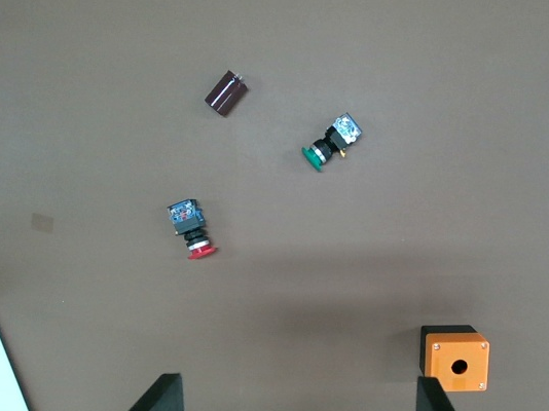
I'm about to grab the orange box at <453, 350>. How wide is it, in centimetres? roughly 9.0 centimetres
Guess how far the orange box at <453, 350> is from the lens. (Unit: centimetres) roughly 52.9 centimetres
